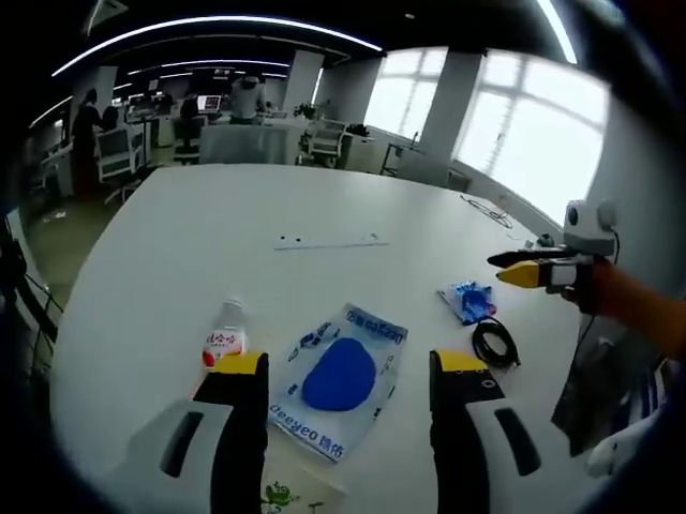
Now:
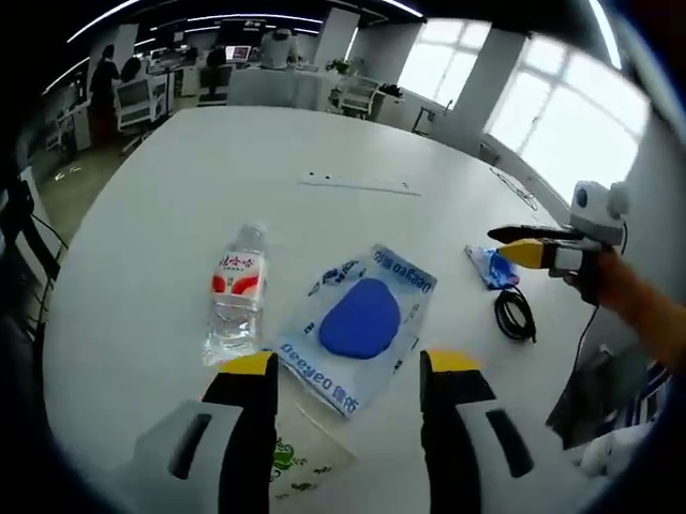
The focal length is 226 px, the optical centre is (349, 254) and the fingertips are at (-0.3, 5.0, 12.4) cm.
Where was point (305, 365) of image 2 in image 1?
[292, 421]
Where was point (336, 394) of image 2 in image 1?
[322, 443]
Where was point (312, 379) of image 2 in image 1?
[299, 433]
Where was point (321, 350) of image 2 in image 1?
[305, 407]
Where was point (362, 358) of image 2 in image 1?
[344, 410]
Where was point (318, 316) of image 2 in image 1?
[300, 378]
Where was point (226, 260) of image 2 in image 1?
[212, 338]
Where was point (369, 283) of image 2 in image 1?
[343, 342]
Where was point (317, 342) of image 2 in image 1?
[301, 400]
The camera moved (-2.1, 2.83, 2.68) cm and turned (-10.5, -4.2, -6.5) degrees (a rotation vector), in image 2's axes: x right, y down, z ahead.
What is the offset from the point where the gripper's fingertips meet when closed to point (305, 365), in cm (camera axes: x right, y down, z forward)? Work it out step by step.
In image 1: (292, 421)
Lens distortion: too large to triangulate
Depth by eye ~ 18.0 cm
Right of the camera ~ -3.8 cm
Down from the camera ~ 9.8 cm
Offset = (right, down, depth) - fingertips = (-3.8, 9.8, 18.0) - (-0.3, 5.0, 12.4) = (-3.5, 4.8, 5.6) cm
Is that point where the fingertips would close? no
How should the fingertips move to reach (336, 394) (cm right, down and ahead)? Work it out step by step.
In image 1: (322, 443)
Lens distortion: too large to triangulate
Depth by eye ~ 17.0 cm
Right of the camera ~ -1.1 cm
Down from the camera ~ 12.3 cm
Offset = (right, down, depth) - fingertips = (-1.1, 12.3, 17.0) - (-0.3, 5.0, 12.4) = (-0.8, 7.3, 4.6) cm
Is that point where the fingertips would close? no
